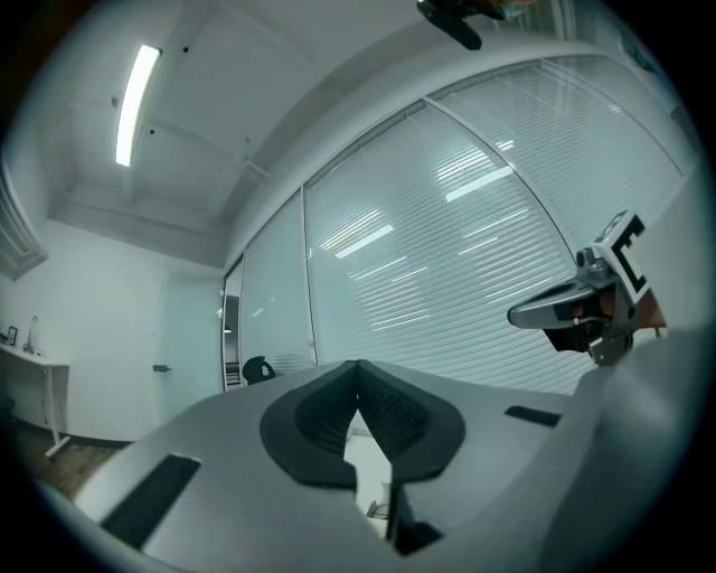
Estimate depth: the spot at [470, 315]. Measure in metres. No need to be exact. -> roughly 0.50 m
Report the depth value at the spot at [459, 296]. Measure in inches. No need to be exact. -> roughly 21 in
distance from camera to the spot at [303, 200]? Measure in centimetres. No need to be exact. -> roughly 123 cm
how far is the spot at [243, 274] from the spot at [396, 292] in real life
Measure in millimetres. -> roughly 1785 mm
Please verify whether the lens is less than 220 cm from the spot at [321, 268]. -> yes
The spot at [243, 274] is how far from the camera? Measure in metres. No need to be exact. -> roughly 1.69 m
